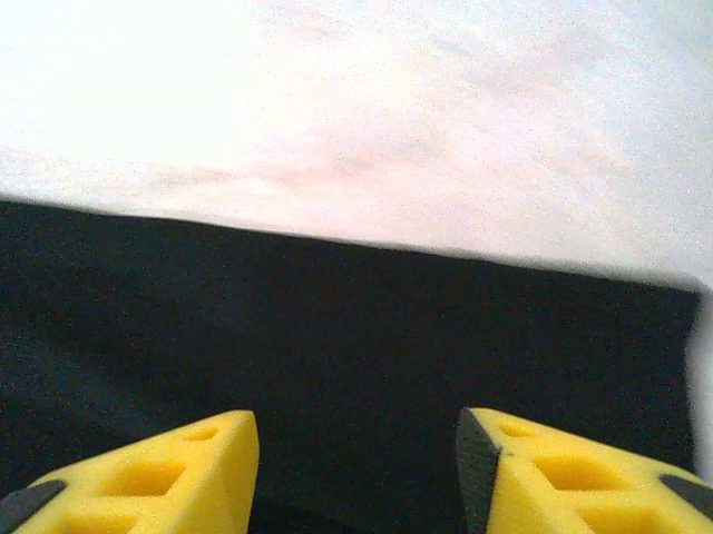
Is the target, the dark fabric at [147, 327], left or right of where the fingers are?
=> left
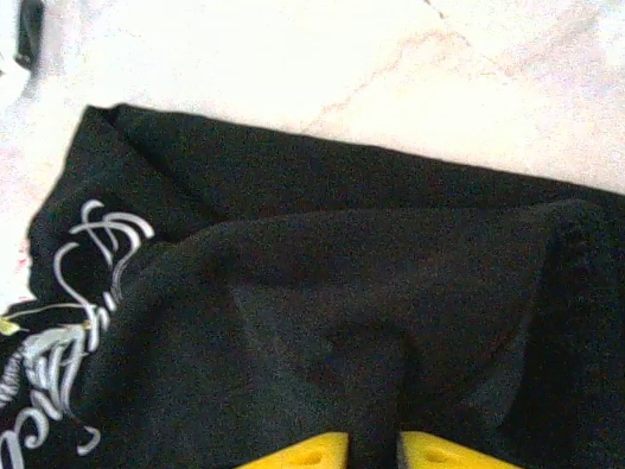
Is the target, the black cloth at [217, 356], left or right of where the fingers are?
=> left
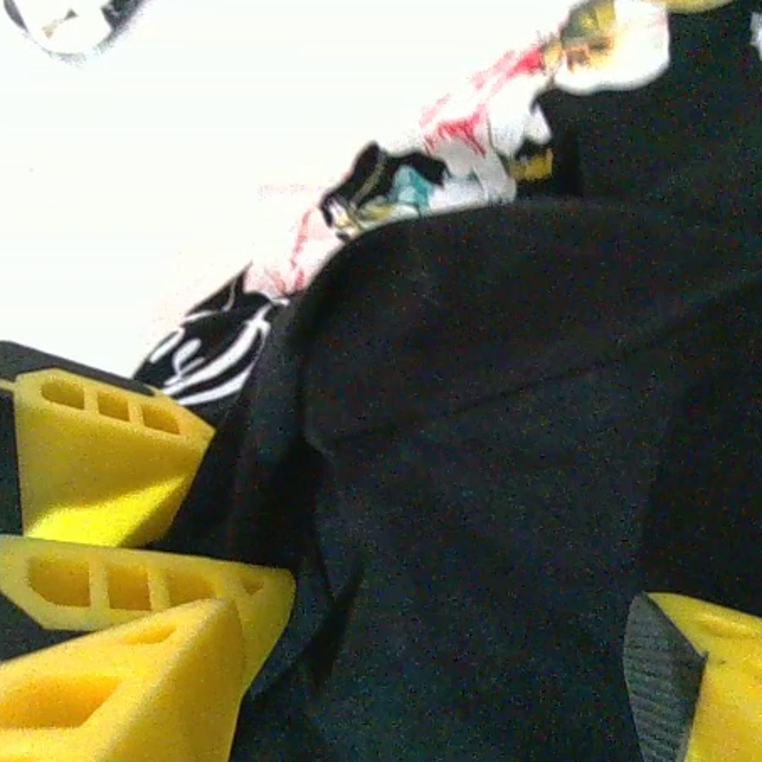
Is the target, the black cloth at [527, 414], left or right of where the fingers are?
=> right
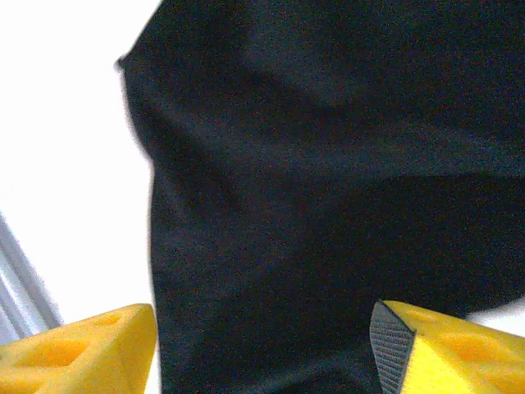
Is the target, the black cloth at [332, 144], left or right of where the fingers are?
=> right
